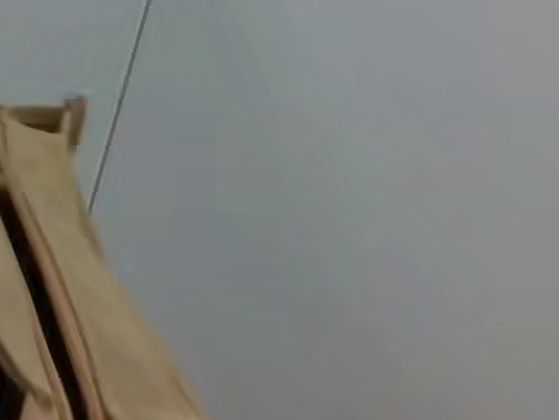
what is distance of the spot at pixel (498, 300) to the camera
[1] 30.5 cm [2] 58.3 cm
Answer: 2
what is distance of the spot at pixel (214, 45) to the camera
[1] 107.7 cm [2] 38.8 cm [3] 64.6 cm
Answer: 3
what is distance of the spot at pixel (295, 303) to the camera
[1] 16.5 cm [2] 117.2 cm [3] 31.8 cm [4] 61.0 cm
Answer: 4
what is distance of the spot at pixel (494, 111) to the camera
[1] 93.8 cm [2] 38.3 cm [3] 59.9 cm
Answer: 3
what is distance of the spot at pixel (366, 134) to the camera
[1] 61.5 cm [2] 36.7 cm [3] 103.3 cm
Answer: 1
